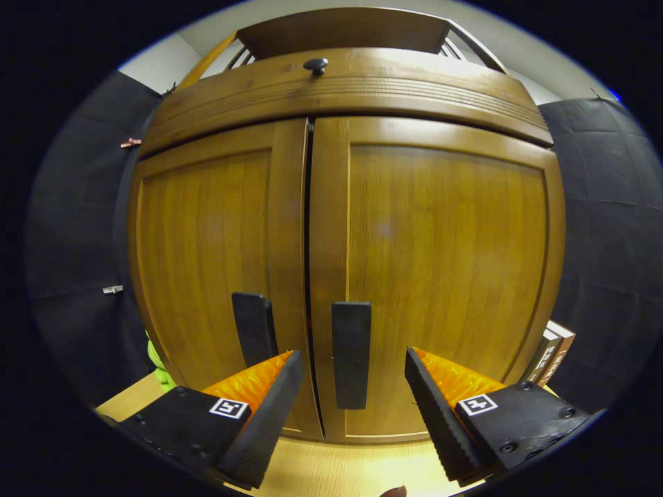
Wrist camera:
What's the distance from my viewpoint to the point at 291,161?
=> ~18.9 centimeters
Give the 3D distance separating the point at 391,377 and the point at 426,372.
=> ~12.8 centimeters
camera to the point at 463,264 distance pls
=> ~17.2 centimeters
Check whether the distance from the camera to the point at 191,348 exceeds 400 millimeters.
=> no
